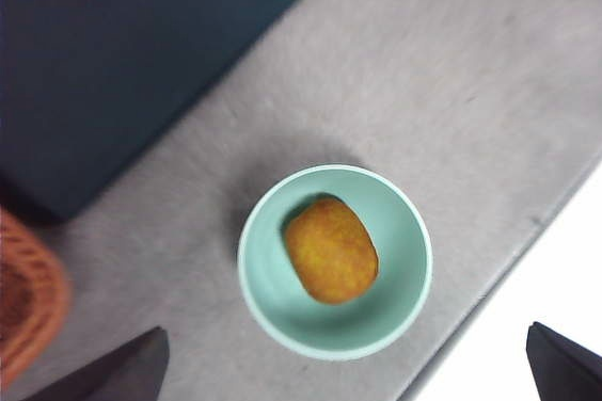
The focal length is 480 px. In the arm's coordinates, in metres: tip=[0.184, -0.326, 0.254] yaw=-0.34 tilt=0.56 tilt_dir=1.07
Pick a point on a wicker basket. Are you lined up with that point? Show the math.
Wicker basket: pixel (34, 285)
Where the gripper would land: (321, 325)
Gap right in the picture ≈ -0.159 m
Gap up in the picture ≈ 0.023 m
Picture right, in the arm's axes = (cos(yaw), sin(yaw)) = (cos(-0.34), sin(-0.34)) = (0.943, -0.333)
Picture up, in the arm's axes = (-sin(yaw), cos(yaw)) = (0.333, 0.943)
Move = gap right · picture right + gap up · picture up = -0.159 · (0.943, -0.333) + 0.023 · (0.333, 0.943) = (-0.142, 0.075) m
New position = tip + move = (0.184, -0.326) + (-0.142, 0.075) = (0.042, -0.251) m
Length of the move = √((-0.142)² + 0.075²) = 0.161 m
Lined up (within 0.02 m)? 0.161 ≥ 0.02, so no
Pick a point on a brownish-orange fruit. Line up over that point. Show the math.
Brownish-orange fruit: pixel (333, 255)
Where the gripper would land: (321, 325)
Gap right in the picture ≈ 0.006 m
Gap up in the picture ≈ 0.045 m
Picture right, in the arm's axes = (cos(yaw), sin(yaw)) = (cos(-0.34), sin(-0.34)) = (0.943, -0.333)
Picture up, in the arm's axes = (-sin(yaw), cos(yaw)) = (0.333, 0.943)
Move = gap right · picture right + gap up · picture up = 0.006 · (0.943, -0.333) + 0.045 · (0.333, 0.943) = (0.021, 0.040) m
New position = tip + move = (0.184, -0.326) + (0.021, 0.040) = (0.205, -0.286) m
Length of the move = √(0.021² + 0.040²) = 0.045 m
Lined up to begin with (within 0.02 m)? 0.045 ≥ 0.02, so no
